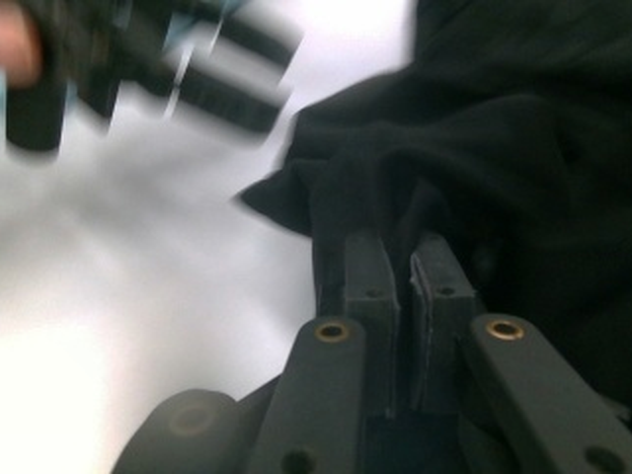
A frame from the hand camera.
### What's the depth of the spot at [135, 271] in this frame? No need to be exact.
9 inches

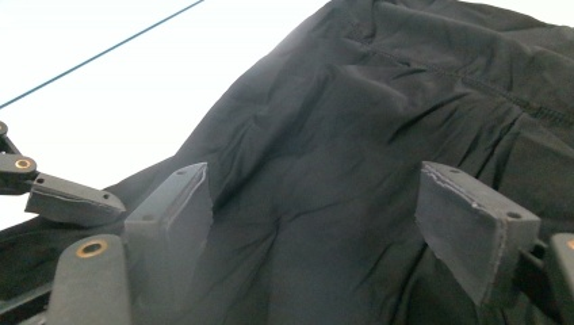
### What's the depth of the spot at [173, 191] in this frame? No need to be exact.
3 inches

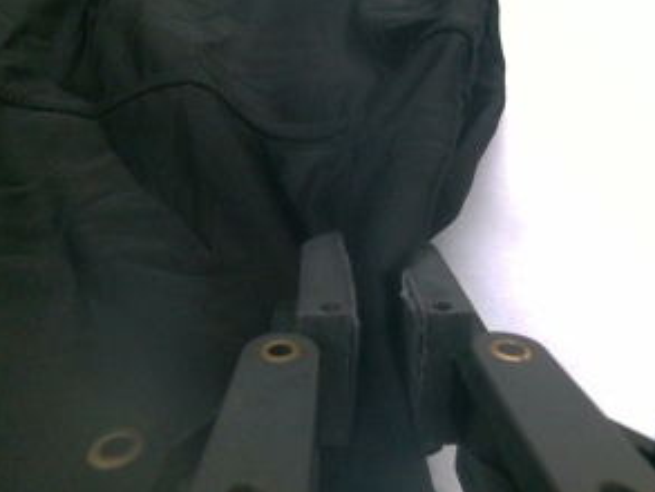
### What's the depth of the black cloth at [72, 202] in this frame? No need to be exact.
7 inches

